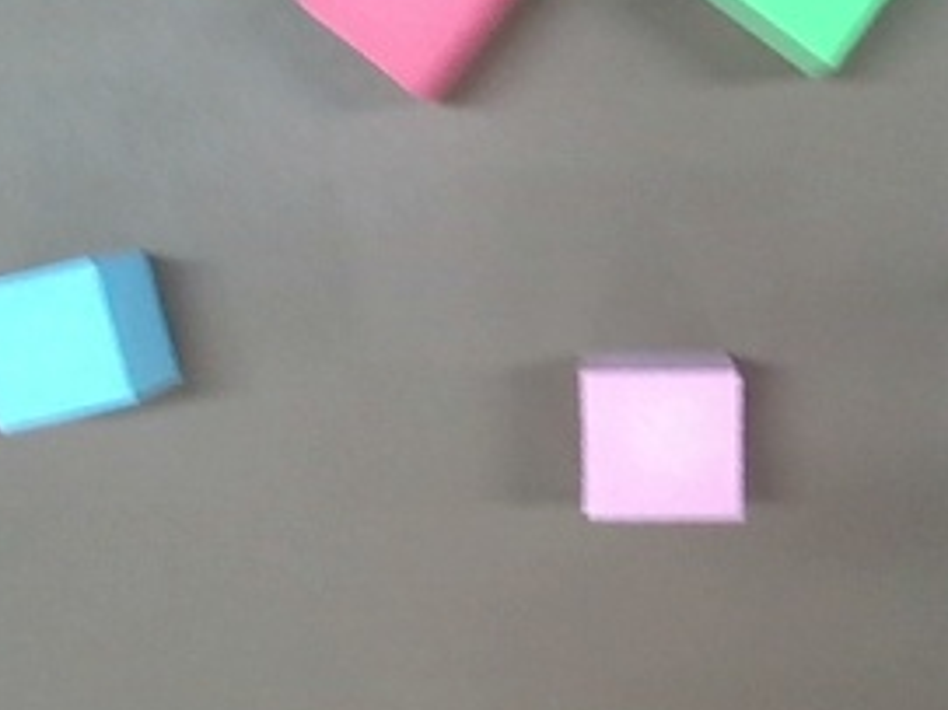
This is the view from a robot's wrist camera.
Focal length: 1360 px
In reality, the pink block is 69 millimeters wide.
The pink block has a depth from the camera of 544 millimeters.
